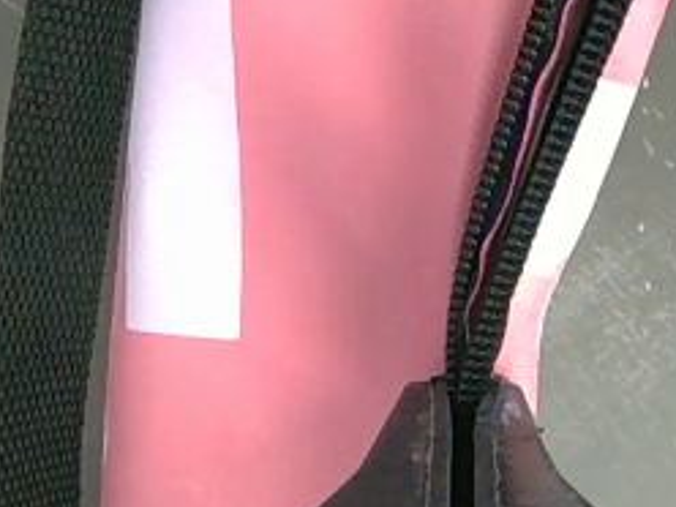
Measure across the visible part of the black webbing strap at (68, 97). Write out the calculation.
Physical size ≈ 1.7 cm
Edge pixels: (15, 90), (123, 106)
Size in pixels = √((123 - 15)² + (106 - 90)²) = 109 px
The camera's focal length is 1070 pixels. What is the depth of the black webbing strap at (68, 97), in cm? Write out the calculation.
Depth = focal length × physical size / size in pixels = 1070 × 1.7 / 109 = 16.7 cm
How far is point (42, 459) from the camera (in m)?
0.173
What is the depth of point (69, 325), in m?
0.171
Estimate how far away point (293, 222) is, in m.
0.163
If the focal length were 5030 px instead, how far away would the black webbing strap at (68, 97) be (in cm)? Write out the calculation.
Depth = focal length × physical size / size in pixels = 5030 × 1.7 / 109 = 78.4 cm
